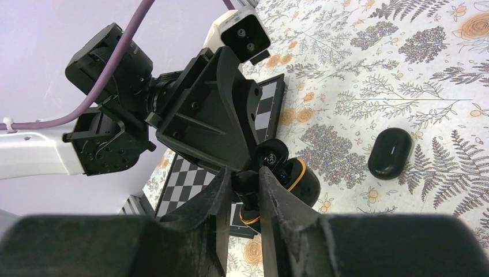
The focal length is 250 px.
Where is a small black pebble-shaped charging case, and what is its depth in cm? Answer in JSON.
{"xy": [391, 150], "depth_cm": 29.2}
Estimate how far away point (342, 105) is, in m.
0.394
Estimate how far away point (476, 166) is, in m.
0.251
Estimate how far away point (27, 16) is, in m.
0.535
